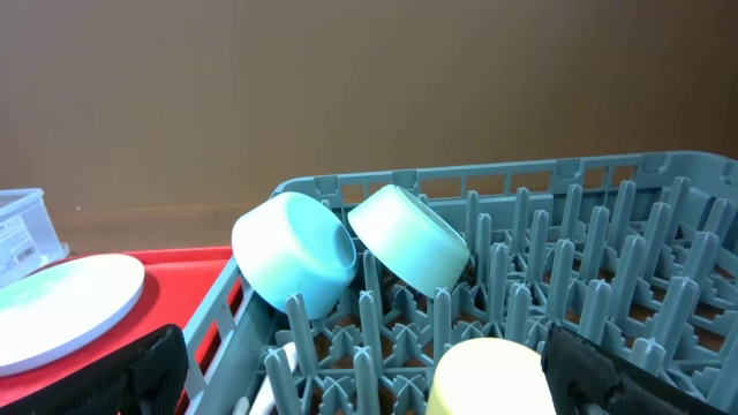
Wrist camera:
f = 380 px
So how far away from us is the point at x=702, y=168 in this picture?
~16.0 in

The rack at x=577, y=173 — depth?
~16.9 in

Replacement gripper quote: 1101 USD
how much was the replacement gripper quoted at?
1101 USD

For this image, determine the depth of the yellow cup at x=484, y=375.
~6.5 in

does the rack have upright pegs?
Yes, lots of them

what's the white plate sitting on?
The white plate is on the red surface, left of the rack.

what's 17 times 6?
102

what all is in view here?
A grey-blue dish rack, two light blue bowls, a pale yellow cup or bowl, a white plate, a red tray, a clear plastic tub and dark gripper fingers.

